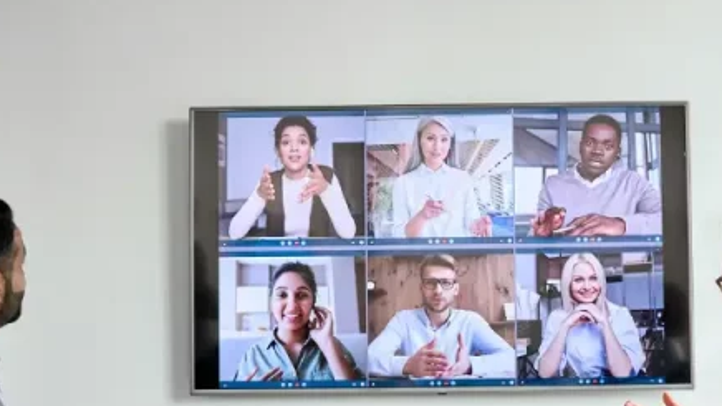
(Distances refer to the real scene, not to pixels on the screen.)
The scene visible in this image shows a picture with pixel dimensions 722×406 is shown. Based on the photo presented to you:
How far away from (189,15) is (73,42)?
0.40 metres

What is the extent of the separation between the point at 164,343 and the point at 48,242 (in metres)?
0.51

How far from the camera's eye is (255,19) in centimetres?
456

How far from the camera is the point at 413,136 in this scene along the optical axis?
4.42 meters

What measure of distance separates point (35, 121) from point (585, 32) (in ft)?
6.06

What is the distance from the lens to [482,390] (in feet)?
14.2

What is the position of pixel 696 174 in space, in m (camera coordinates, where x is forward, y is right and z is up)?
(4.37, 1.10, 0.09)

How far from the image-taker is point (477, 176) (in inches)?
173

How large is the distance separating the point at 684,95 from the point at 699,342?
0.81m

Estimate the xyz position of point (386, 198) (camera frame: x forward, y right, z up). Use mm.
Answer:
(4394, 85, 15)

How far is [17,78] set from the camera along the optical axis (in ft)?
15.1

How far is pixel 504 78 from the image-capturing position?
4461 millimetres

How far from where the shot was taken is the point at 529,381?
4.31 meters

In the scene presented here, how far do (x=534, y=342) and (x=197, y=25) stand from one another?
5.02 feet

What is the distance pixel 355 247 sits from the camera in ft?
14.4

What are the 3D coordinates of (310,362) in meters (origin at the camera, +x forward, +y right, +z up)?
(4.37, -0.16, -0.51)

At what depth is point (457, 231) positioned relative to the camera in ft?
14.4

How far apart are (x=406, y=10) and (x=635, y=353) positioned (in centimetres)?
136
